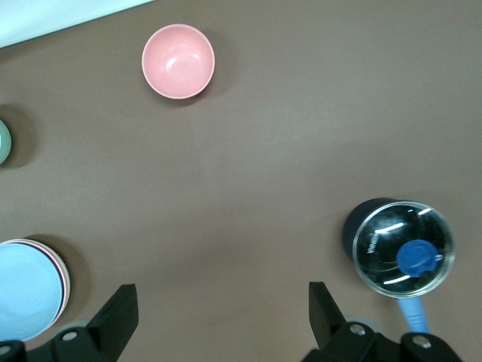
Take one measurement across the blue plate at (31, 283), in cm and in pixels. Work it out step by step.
Actual size ≈ 18.8 cm
Edges: (31, 246), (31, 338)
Size in pixels = 338 − 246 = 92 px
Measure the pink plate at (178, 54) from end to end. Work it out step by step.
Actual size ≈ 13.7 cm
Edges: (178, 24), (178, 98)
Size in pixels = 98 − 24 = 74 px
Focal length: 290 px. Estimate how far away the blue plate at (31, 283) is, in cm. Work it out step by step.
Distance from the camera = focal length × actual size ÷ size in pixels = 290 × 18.8 ÷ 92 = 59.3 cm
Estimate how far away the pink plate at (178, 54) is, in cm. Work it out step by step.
Distance from the camera = focal length × actual size ÷ size in pixels = 290 × 13.7 ÷ 74 = 53.7 cm
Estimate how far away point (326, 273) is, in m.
0.605
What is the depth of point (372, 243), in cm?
48.1
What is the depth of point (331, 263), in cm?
60.3
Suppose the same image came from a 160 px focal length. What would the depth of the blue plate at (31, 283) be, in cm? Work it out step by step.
Distance from the camera = focal length × actual size ÷ size in pixels = 160 × 18.8 ÷ 92 = 32.7 cm
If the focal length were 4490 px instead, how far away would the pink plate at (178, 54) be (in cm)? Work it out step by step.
Distance from the camera = focal length × actual size ÷ size in pixels = 4490 × 13.7 ÷ 74 = 831.3 cm
